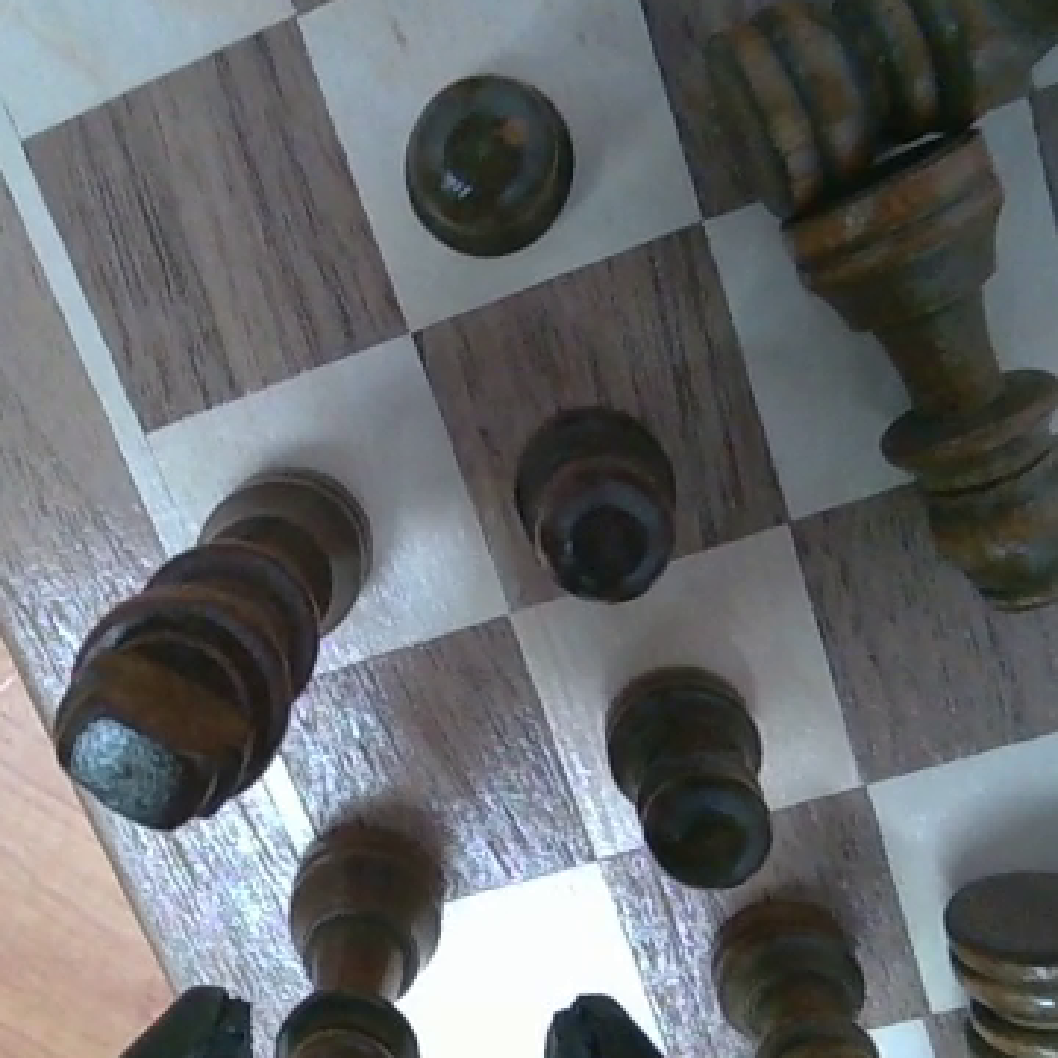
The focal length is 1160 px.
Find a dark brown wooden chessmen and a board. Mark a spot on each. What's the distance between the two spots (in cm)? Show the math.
Dark brown wooden chessmen: at (195, 665), depth: about 7.7 cm
Board: at (95, 177), depth: about 11.3 cm
Offset across the image: about 5.0 cm
Depth offset = 11.3 - 7.7 = 3.6 cm
Total distance = sqrt(offset across the image^2 + depth offset^2) = sqrt(5.0^2 + 3.6^2) = 6.2 cm
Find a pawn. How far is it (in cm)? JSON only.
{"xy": [789, 980], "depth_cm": 11.9}
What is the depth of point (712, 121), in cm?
10.5
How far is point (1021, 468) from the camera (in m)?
0.100
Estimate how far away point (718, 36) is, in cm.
9.3
